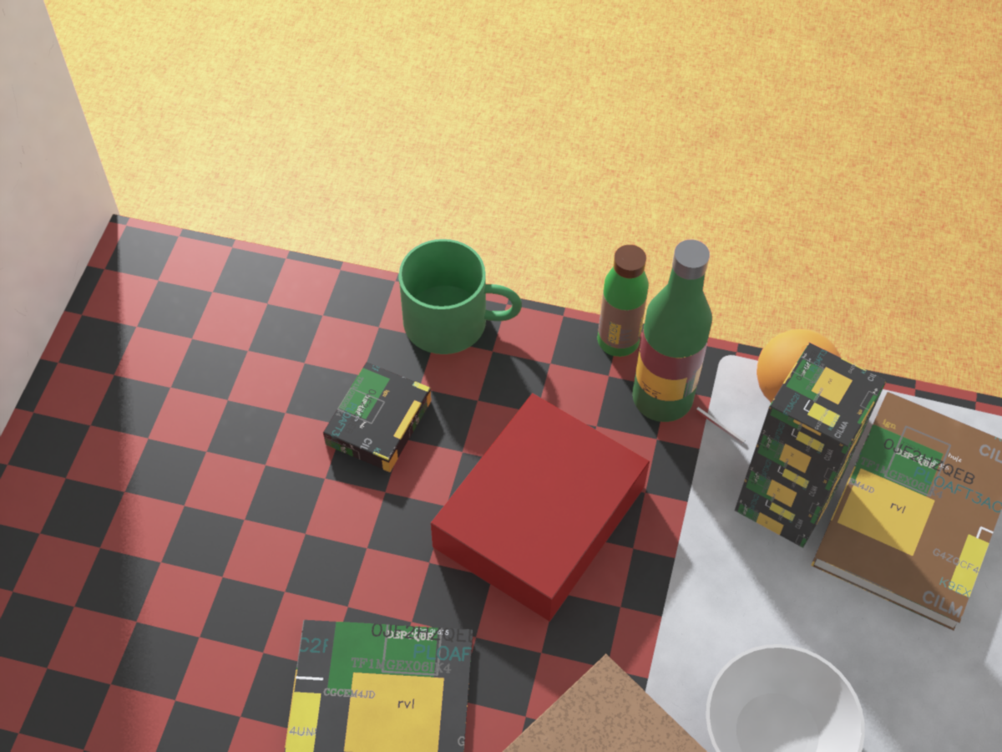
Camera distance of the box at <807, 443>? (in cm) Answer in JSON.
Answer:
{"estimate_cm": 115}
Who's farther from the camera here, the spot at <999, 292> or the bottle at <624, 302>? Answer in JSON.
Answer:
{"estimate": "spot at <999, 292>"}
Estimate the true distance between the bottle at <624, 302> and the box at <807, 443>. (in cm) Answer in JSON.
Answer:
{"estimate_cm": 25}
